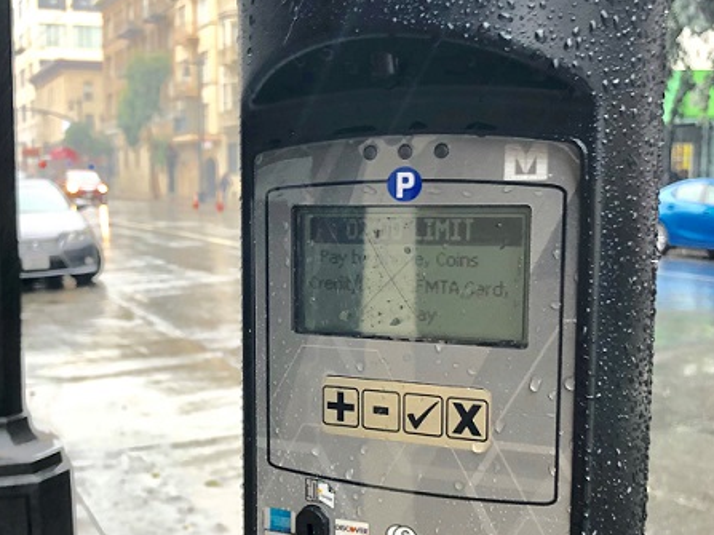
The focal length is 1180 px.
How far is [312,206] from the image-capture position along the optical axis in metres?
1.98

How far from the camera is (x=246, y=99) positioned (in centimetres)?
207

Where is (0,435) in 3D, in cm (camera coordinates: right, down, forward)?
(-104, 49, 336)

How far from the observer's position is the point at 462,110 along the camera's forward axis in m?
1.85

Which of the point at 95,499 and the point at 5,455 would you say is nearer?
the point at 5,455

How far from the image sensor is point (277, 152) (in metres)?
2.02

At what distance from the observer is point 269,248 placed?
6.67 ft

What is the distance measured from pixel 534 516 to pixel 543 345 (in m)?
0.27

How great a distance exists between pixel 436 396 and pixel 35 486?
183 cm

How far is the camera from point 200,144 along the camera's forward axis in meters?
64.6

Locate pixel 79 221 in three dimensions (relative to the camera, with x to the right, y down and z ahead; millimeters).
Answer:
(-3984, -670, 16758)

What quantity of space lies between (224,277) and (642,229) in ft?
52.3

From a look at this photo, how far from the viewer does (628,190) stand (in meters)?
1.83

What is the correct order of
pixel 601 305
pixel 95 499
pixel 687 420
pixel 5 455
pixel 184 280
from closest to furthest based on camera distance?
pixel 601 305, pixel 5 455, pixel 95 499, pixel 687 420, pixel 184 280

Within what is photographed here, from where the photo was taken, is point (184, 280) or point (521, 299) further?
point (184, 280)

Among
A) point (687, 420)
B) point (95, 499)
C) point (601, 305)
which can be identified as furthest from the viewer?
point (687, 420)

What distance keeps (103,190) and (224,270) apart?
34597 mm

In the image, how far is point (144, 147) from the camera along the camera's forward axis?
249 ft

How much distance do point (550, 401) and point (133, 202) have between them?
68.1 meters

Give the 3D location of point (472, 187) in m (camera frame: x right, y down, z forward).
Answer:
(0.18, -0.12, 1.85)

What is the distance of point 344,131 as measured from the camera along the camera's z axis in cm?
194

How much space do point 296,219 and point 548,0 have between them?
0.53 metres
